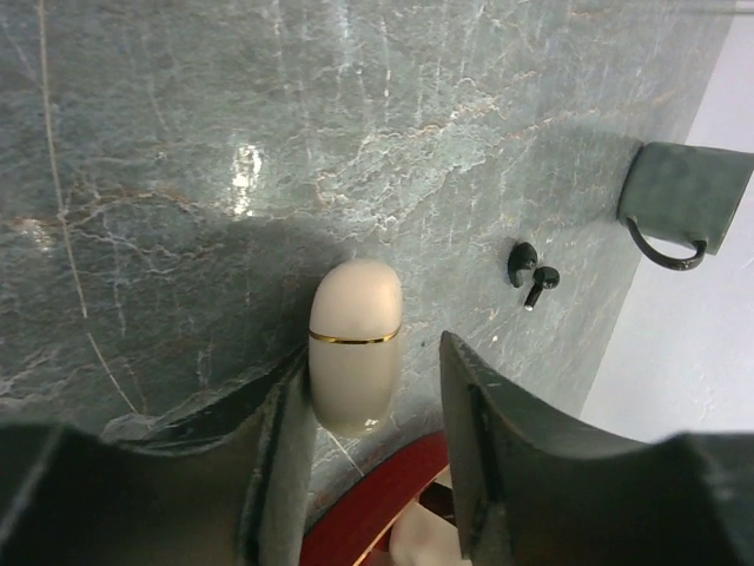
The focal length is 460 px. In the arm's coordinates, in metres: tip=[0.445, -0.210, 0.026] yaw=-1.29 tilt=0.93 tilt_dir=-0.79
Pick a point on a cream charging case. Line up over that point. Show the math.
Cream charging case: at (357, 311)
Spot straight below the gripper: (341, 324)
Offset right in the picture ≈ -0.020 m, after correcting for the viewing angle (in raw pixels, the point is right of the landing spot)
Offset up in the picture ≈ 0.025 m
Picture right, in the arm's axes = (cos(yaw), sin(yaw)) = (cos(-1.29), sin(-1.29)) = (0.277, -0.961)
Picture up, in the arm's axes = (-sin(yaw), cos(yaw)) = (0.961, 0.277)
Move = offset right * picture right + offset up * picture up = -0.020 * (0.277, -0.961) + 0.025 * (0.961, 0.277) = (0.018, 0.026) m
Goal = tip + move = (0.445, -0.210) + (0.018, 0.026) = (0.463, -0.184) m
Distance to move = sqrt(0.018^2 + 0.026^2) = 0.032 m
Lined up before the move (within 0.02 m)? 0.032 >= 0.02, so no
